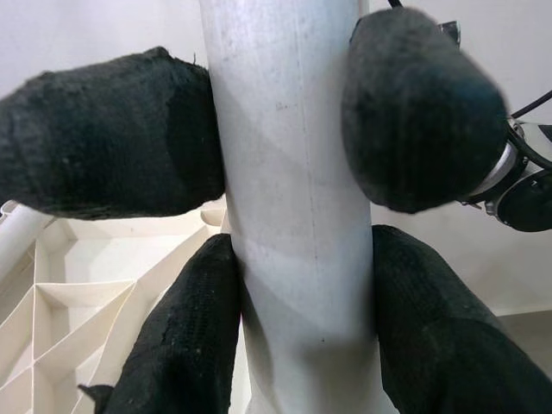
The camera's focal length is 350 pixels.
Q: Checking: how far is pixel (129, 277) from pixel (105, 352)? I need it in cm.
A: Approximately 10.6 cm.
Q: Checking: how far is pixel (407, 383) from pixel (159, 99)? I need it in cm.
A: Approximately 6.7 cm.
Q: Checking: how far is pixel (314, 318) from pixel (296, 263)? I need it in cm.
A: Approximately 1.3 cm.
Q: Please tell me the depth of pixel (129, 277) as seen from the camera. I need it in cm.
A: That's 39.3 cm.
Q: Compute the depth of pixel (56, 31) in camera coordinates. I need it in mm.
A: The depth is 549 mm.
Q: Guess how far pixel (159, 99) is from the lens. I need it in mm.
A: 59 mm.
